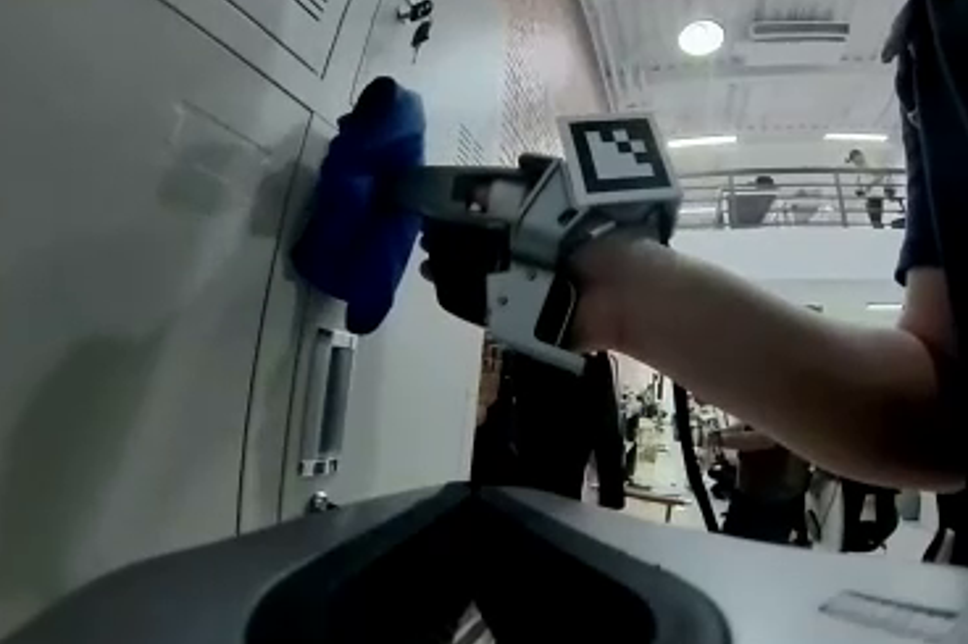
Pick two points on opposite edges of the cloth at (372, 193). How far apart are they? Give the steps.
Actual size ≈ 14.4 cm
Endpoints: (334, 297), (410, 90)
Size in pixels = sqrt((410 - 334)^2 + (297 - 90)^2) = 221 px
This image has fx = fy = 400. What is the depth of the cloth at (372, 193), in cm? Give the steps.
Distance from the camera = focal length * actual size / size in pixels = 400 * 14.4 / 221 = 26.1 cm
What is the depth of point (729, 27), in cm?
372.2
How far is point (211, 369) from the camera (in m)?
0.194
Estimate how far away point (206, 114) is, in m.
0.185
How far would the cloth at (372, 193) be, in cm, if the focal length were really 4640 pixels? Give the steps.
Distance from the camera = focal length * actual size / size in pixels = 4640 * 14.4 / 221 = 302.3 cm
